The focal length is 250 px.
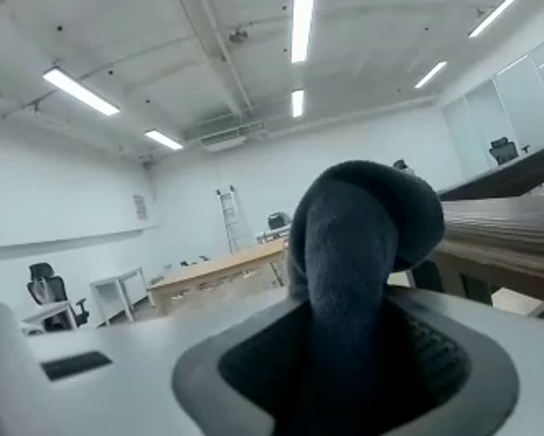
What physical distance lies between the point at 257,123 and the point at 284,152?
100.6 centimetres

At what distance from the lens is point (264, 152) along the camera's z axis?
628.5 centimetres

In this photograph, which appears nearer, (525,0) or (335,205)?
(335,205)

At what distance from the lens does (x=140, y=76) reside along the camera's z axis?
358.5 cm

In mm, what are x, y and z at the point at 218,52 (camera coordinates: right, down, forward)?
(-981, -2529, 3474)

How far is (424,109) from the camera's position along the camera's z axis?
5.51 meters

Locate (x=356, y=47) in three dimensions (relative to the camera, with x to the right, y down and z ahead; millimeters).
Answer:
(1517, -3318, 3910)

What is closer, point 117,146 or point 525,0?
point 525,0

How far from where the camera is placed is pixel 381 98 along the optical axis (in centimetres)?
557.8

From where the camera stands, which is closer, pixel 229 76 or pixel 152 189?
pixel 229 76

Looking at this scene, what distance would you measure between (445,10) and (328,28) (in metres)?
2.41

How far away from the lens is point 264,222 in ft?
21.04

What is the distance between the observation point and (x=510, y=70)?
115.35 inches

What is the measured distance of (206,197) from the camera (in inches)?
259.34

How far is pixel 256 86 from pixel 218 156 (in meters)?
2.19

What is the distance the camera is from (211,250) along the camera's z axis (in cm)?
666.7

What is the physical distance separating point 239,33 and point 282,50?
1.91 m
